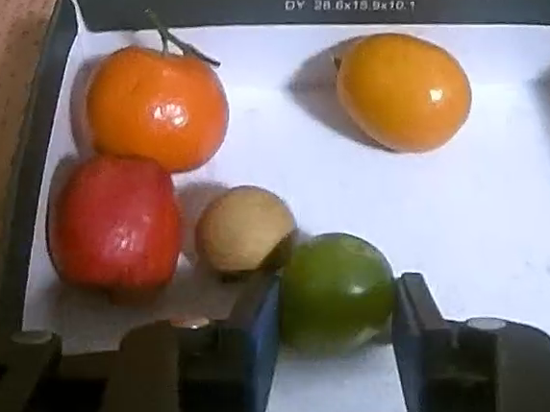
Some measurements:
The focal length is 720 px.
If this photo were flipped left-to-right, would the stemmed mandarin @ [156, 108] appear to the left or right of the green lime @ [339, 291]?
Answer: Right
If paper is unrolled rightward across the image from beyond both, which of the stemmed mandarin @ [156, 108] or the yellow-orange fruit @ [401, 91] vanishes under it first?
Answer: The stemmed mandarin
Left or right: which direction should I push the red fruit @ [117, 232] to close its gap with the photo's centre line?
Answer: Right
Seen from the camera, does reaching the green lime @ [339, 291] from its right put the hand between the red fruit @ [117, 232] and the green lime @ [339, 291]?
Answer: No
